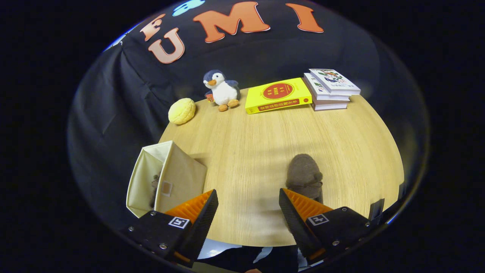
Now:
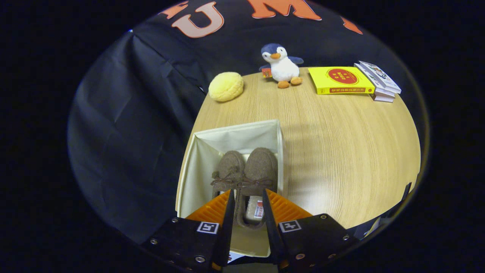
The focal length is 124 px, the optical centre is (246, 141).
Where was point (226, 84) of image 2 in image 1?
[178, 110]
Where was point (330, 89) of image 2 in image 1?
[259, 107]
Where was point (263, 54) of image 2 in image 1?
[203, 81]
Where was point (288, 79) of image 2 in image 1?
[226, 103]
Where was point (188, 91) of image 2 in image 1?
[162, 113]
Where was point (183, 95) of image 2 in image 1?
[158, 116]
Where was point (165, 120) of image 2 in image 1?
[141, 137]
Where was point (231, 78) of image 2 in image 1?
[183, 104]
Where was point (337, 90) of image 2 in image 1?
[266, 107]
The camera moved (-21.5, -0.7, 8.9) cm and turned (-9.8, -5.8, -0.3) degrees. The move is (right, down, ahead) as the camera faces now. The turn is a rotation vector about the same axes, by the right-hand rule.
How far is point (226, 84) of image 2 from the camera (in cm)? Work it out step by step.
Same point in image 1: (178, 110)
Lens distortion: too large to triangulate
Estimated depth: about 46.6 cm
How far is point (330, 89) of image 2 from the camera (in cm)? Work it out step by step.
Same point in image 1: (259, 107)
Lens distortion: too large to triangulate
Estimated depth: about 34.6 cm
